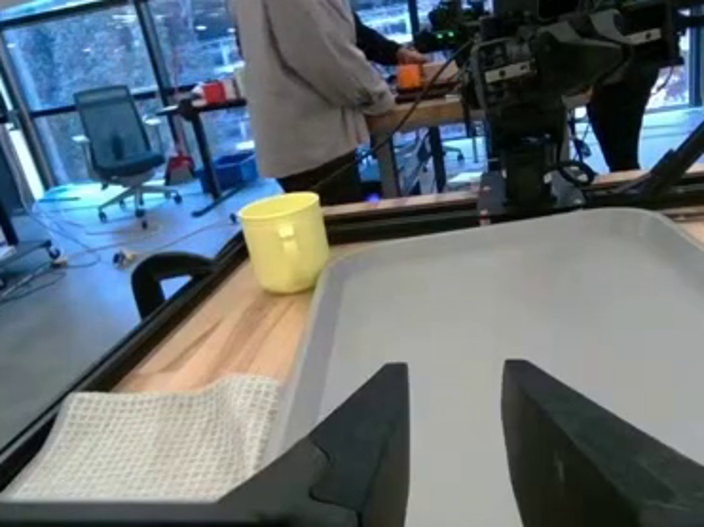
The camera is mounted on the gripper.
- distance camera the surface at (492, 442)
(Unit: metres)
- 0.364 m
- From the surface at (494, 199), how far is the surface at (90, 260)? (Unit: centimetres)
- 433.0 cm
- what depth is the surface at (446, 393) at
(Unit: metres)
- 0.429 m
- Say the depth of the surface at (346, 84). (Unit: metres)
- 1.550 m
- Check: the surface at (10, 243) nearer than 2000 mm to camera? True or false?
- False
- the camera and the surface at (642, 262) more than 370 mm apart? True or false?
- True
